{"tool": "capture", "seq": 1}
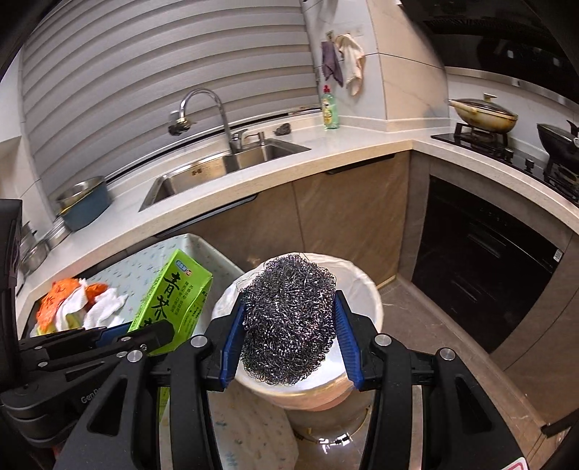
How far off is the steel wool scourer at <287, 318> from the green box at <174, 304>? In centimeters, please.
10.3 cm.
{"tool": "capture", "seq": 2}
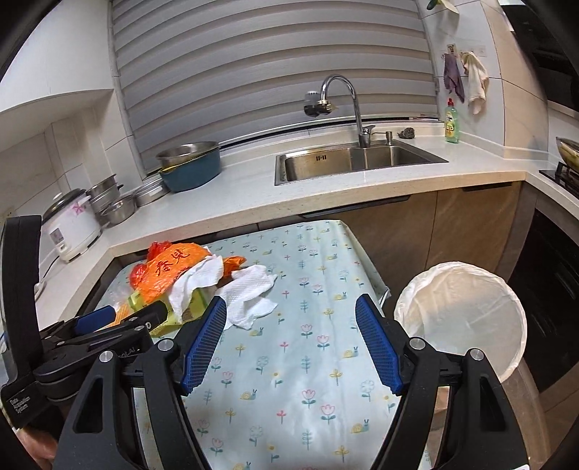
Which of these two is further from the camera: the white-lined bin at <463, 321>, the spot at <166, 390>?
The white-lined bin at <463, 321>.
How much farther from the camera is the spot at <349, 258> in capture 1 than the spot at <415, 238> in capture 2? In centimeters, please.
26.8 cm.
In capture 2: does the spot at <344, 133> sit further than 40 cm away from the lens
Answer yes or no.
Yes.
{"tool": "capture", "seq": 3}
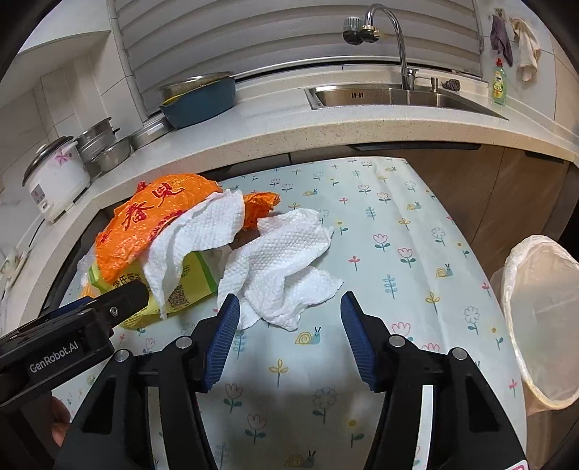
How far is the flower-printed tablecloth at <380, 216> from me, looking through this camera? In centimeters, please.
24.0 cm.
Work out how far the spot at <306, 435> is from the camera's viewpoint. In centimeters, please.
10.9 cm.
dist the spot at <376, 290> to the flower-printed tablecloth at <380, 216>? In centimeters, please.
9.7 cm.
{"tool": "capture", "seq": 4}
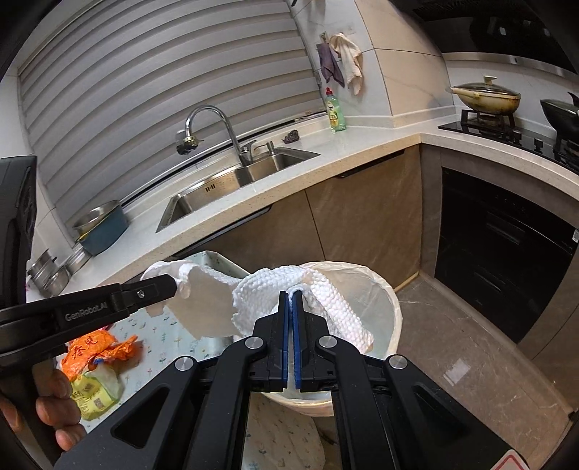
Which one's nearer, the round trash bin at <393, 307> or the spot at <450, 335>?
The round trash bin at <393, 307>.
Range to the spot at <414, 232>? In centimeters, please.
89.8 cm.
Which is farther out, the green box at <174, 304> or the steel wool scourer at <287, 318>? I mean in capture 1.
The green box.
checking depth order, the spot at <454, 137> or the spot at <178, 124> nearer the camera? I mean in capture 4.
The spot at <454, 137>.
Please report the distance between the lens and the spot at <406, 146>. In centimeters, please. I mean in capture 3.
33.4 cm.
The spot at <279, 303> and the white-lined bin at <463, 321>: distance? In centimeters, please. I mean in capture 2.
40.4 cm.
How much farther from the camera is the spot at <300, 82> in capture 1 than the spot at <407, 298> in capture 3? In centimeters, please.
82.8 cm.
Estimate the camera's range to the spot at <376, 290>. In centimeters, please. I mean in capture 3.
17.9 cm.
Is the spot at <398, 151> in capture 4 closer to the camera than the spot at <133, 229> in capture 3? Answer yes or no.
No.
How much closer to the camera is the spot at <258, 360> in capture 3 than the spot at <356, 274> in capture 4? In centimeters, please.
20.7 cm.
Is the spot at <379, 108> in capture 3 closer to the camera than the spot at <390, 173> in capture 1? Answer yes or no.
Yes.
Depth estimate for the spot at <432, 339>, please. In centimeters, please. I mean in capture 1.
83.9 cm.
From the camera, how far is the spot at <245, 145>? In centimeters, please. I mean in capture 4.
93.1 cm.
